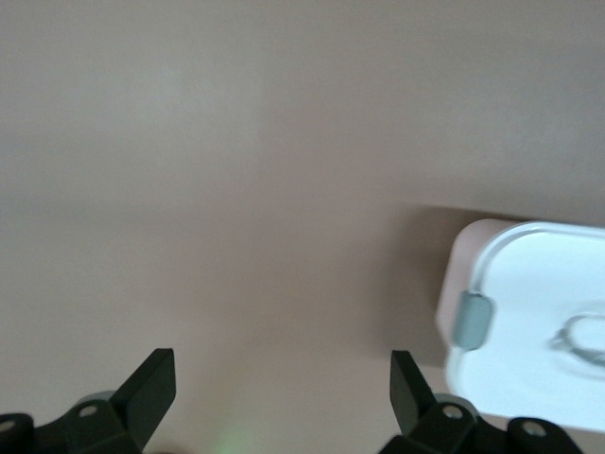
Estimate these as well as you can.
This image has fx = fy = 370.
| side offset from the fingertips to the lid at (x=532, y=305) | right 257 mm |
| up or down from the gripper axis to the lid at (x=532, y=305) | down |
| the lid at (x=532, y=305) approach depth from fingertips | 229 mm |
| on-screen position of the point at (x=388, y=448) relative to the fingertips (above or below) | below |
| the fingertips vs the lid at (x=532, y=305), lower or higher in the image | lower |
